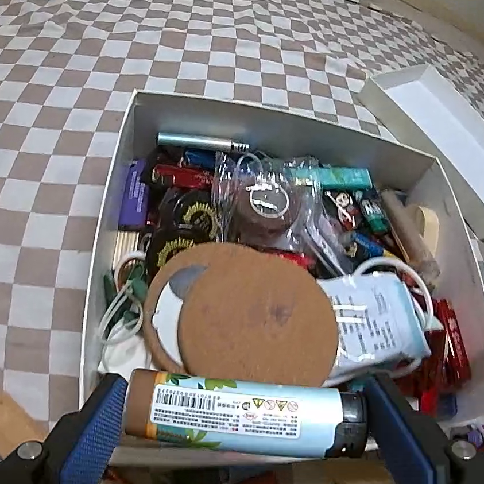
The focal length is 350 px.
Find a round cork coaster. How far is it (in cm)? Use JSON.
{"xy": [254, 320], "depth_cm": 20.7}
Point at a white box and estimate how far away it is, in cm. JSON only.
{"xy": [417, 101], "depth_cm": 56.9}
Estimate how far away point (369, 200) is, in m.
0.317
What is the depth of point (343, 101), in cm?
49.0
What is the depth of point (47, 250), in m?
0.286
